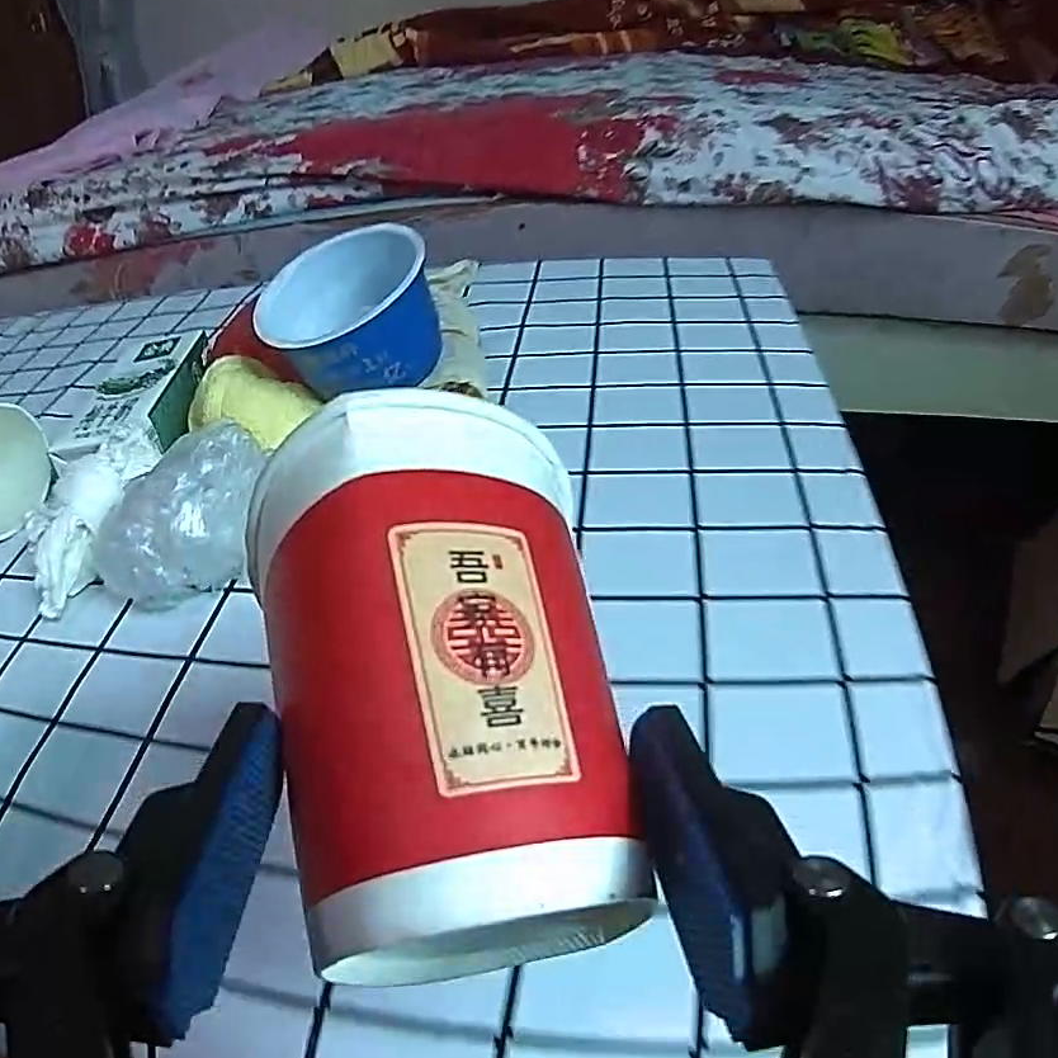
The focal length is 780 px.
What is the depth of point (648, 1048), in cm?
14.6
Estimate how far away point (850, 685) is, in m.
0.217
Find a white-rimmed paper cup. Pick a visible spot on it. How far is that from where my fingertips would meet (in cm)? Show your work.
Where the fingertips would meet: at (456, 734), depth ≈ 12.9 cm
White-rimmed paper cup: at (454, 754), depth ≈ 9.3 cm
Ahead = object depth − fingertip depth = 9.3 − 12.9 = -3.6 cm
Right of the fingertips ≈ -0.1 cm
Down from the fingertips ≈ -0.8 cm
Distance = √(ahead² + right² + down²) = √((-3.6)² + (-0.1)² + (-0.8)²) = 3.7 cm
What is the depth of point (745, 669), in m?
0.232
